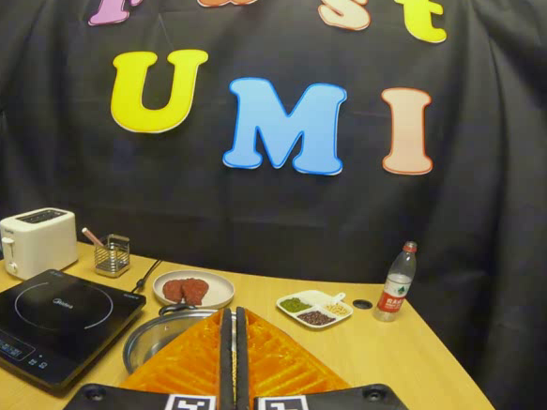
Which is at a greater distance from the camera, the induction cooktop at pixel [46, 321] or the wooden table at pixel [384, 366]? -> wooden table
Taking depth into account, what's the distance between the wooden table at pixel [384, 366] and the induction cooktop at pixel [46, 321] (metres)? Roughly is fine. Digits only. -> 0.62
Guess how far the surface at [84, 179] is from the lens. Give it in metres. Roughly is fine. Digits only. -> 0.89
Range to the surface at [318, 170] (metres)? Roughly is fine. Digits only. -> 0.89
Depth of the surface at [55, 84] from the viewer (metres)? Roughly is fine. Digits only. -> 0.81
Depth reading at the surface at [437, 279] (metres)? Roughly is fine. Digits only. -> 0.89
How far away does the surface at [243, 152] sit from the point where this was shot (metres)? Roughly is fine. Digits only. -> 0.89
